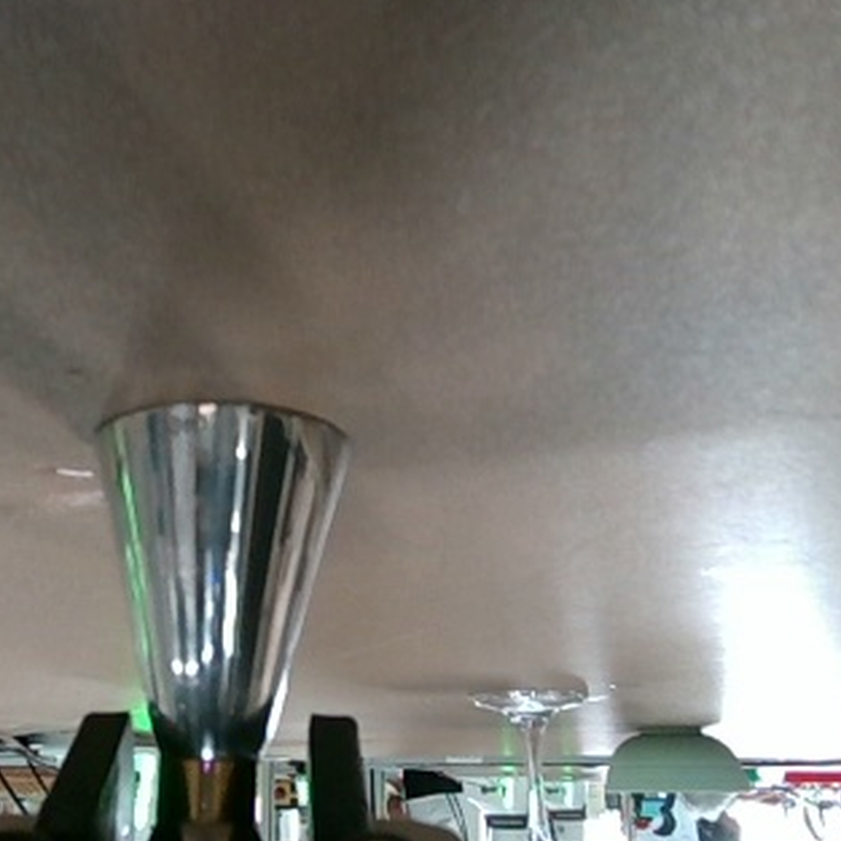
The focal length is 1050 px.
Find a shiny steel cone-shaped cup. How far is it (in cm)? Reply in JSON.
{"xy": [221, 490], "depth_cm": 14.5}
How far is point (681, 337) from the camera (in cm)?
12.7
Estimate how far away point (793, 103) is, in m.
0.084
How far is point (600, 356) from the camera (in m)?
0.133
